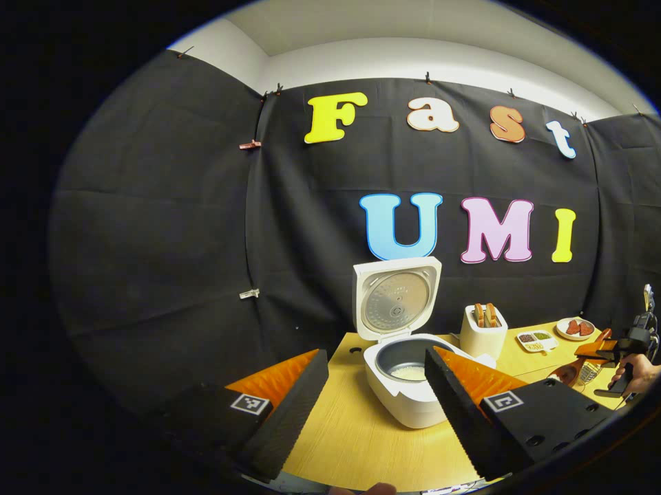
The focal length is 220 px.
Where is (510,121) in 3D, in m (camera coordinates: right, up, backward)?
(0.784, 0.693, -0.596)

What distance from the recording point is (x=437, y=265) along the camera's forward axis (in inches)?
19.88

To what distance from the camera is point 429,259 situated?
0.52 meters

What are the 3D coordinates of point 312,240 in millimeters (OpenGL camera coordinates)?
(-75, 30, -895)

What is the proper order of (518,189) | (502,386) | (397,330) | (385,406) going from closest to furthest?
(502,386) → (385,406) → (397,330) → (518,189)

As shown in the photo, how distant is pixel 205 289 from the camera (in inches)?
27.17

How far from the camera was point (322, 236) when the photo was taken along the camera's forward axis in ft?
2.92

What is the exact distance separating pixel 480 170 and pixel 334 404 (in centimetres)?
106.9

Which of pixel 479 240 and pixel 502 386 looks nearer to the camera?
pixel 502 386

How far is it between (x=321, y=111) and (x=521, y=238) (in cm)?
110.4

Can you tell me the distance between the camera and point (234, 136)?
2.584 ft

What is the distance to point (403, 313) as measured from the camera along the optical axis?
21.56 inches

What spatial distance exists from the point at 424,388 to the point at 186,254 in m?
0.78

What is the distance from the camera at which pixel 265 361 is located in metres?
0.90

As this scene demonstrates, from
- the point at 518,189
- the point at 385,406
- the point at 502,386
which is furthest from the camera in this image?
the point at 518,189

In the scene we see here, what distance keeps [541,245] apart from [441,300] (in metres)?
0.55

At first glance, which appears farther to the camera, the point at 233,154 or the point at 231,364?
the point at 233,154

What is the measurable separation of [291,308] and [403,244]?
0.58 m

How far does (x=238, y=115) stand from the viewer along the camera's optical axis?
2.545 feet

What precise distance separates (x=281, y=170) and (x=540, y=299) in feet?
4.48

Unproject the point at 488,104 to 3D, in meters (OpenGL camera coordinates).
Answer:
(0.683, 0.785, -0.617)

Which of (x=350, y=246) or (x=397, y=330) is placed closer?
(x=397, y=330)

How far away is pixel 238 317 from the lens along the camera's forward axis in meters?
0.82
